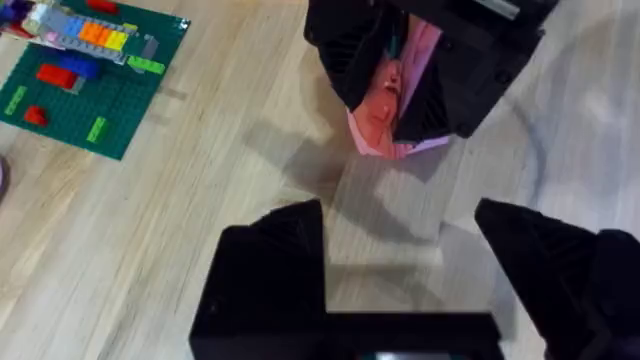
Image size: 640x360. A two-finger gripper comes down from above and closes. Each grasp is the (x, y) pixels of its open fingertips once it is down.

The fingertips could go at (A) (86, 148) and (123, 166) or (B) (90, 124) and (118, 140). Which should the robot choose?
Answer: B

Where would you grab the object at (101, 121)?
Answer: [[90, 128], [116, 139]]

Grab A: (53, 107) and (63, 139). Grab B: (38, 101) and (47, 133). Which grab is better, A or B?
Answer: B

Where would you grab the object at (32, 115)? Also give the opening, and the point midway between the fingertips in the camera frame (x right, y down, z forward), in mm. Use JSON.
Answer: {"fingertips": [[30, 134], [55, 101]], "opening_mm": 40, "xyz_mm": [-268, -64, 356]}

